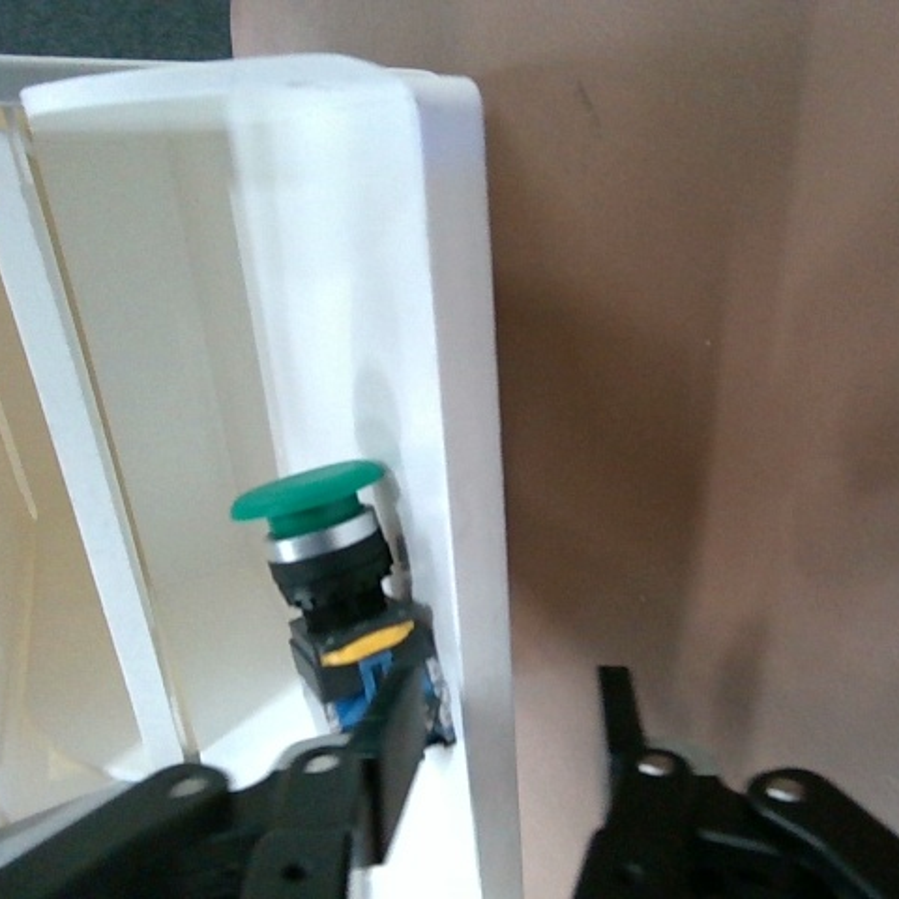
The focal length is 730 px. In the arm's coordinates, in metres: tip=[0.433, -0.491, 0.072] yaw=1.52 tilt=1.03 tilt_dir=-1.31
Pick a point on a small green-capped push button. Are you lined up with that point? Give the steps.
Small green-capped push button: at (302, 504)
Spot straight below the gripper: (751, 623)
Offset right in the picture ~ -0.048 m
Offset up in the picture ~ 0.046 m
Picture right, in the arm's axes = (cos(yaw), sin(yaw)) = (cos(1.52), sin(1.52)) = (0.051, 0.999)
Picture up, in the arm's axes = (-sin(yaw), cos(yaw)) = (-0.999, 0.051)
Move = offset right * picture right + offset up * picture up = -0.048 * (0.051, 0.999) + 0.046 * (-0.999, 0.051) = (-0.048, -0.046) m
New position = tip + move = (0.433, -0.491) + (-0.048, -0.046) = (0.385, -0.537) m
Length of the move = sqrt((-0.048)**2 + (-0.046)**2) = 0.066 m
Lined up (within 0.02 m)? 0.066 >= 0.02, so no
